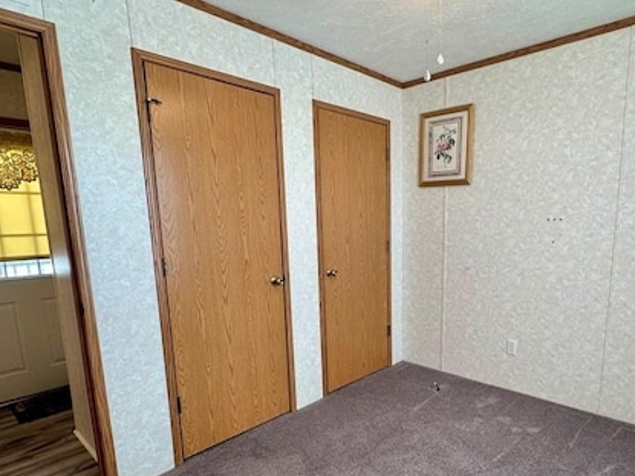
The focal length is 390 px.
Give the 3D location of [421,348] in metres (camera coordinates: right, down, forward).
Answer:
(0.96, 1.01, 3.37)

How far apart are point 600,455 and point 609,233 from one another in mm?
1321

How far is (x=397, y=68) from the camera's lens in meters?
3.08

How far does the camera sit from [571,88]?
7.82ft

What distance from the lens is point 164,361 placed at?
7.20 feet

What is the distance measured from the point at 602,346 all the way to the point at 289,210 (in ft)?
7.37

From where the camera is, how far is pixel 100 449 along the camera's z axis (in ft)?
6.61

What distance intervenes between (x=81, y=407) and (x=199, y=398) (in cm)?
70

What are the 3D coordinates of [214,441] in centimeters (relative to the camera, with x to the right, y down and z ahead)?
(-60, 124, 237)

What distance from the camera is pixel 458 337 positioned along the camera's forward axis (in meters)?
3.06

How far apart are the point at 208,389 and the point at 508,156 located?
2.52 meters

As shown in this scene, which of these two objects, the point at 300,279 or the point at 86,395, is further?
the point at 300,279

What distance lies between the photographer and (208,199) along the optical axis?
2.37 metres

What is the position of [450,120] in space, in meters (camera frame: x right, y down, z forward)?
(1.07, -0.91, 3.07)

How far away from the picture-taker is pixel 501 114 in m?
2.75

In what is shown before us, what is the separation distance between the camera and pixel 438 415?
2462 mm

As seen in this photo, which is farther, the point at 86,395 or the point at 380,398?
the point at 380,398

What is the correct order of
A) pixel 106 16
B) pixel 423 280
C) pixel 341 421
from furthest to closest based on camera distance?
pixel 423 280, pixel 341 421, pixel 106 16

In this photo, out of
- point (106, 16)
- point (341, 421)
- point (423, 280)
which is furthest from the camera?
point (423, 280)

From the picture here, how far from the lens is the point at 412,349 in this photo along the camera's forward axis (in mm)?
3459

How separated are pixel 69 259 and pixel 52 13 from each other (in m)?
1.04

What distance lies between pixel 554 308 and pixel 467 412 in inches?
37.3

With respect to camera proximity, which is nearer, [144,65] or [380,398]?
[144,65]
